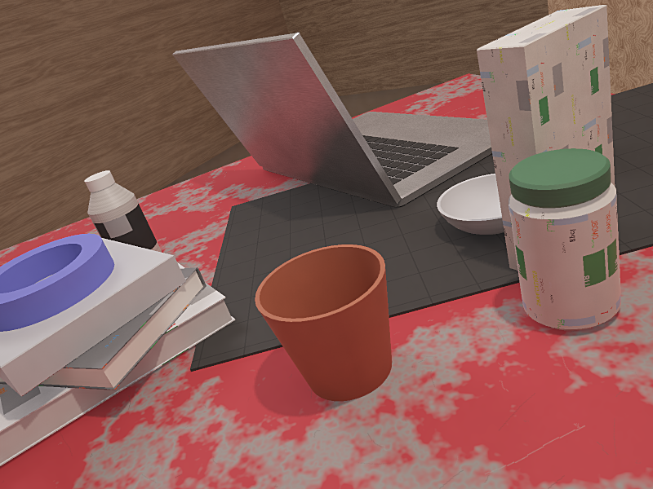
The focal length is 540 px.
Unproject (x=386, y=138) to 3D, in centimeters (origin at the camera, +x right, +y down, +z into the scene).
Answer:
(8.6, -15.3, 77.9)

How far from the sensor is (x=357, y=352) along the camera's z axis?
0.336m

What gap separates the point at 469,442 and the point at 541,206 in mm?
142

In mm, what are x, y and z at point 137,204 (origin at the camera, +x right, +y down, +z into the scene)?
(-225, -48, 645)

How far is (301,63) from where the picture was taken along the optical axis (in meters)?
0.495

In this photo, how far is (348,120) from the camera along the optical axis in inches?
20.63

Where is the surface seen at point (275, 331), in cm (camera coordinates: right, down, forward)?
(-3.2, 5.4, 33.8)

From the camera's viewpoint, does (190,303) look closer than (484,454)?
No

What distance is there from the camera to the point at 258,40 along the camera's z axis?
53.1 centimetres

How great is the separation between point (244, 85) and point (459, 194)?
28.6 cm

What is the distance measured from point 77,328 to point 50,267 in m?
0.118

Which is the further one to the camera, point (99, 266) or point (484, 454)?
point (99, 266)

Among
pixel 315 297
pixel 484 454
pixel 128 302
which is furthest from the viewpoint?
pixel 128 302

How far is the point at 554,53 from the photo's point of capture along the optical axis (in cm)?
34.6

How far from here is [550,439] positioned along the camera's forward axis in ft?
0.953

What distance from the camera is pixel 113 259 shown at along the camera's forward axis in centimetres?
48.7

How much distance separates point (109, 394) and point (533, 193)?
351mm

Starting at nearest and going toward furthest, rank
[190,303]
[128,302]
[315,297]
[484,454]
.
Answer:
[484,454], [315,297], [128,302], [190,303]

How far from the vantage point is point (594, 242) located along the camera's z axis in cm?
32.0

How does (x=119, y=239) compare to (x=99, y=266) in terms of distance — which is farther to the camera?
(x=119, y=239)

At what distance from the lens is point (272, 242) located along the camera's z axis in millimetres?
606

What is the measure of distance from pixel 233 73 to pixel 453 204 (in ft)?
0.992

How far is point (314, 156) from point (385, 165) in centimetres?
9.4
